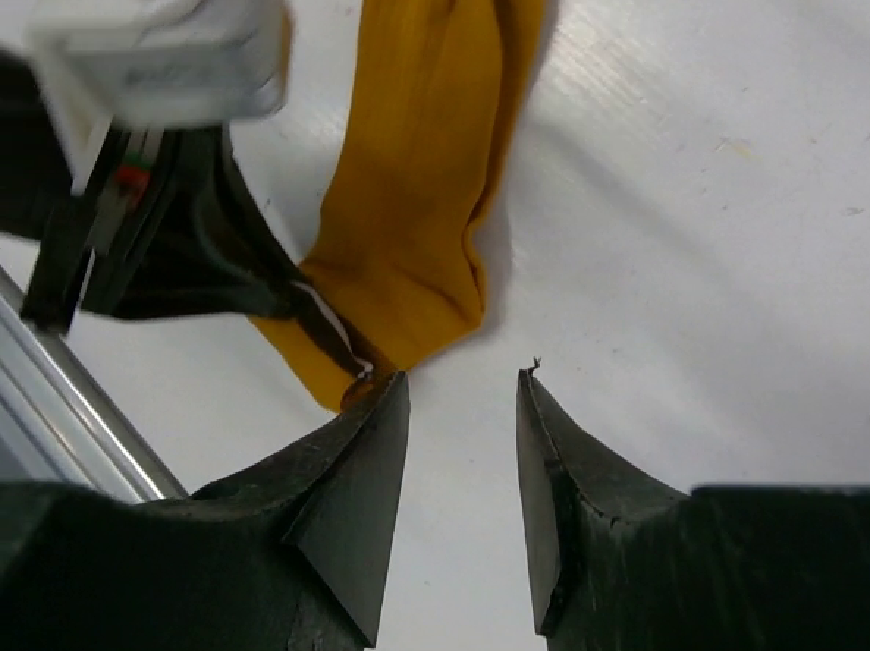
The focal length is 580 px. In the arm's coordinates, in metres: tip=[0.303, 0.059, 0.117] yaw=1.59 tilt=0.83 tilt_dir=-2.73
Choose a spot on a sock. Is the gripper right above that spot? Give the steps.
Sock: pixel (448, 34)
Where the gripper would land: (569, 329)
Gap right in the image ≈ -0.050 m
Gap up in the image ≈ 0.125 m
Image right, in the arm's axes = (cos(yaw), sin(yaw)) = (cos(1.59), sin(1.59)) = (-0.019, 1.000)
Image up, in the arm's axes = (-sin(yaw), cos(yaw)) = (-1.000, -0.019)
Move = gap right · image right + gap up · image up = -0.050 · (-0.019, 1.000) + 0.125 · (-1.000, -0.019) = (-0.124, -0.052) m
Target = tip + move = (0.303, 0.059) + (-0.124, -0.052) = (0.179, 0.007) m
Distance to move = √((-0.124)² + (-0.052)²) = 0.134 m
Lined up (within 0.02 m)? 0.134 ≥ 0.02, so no
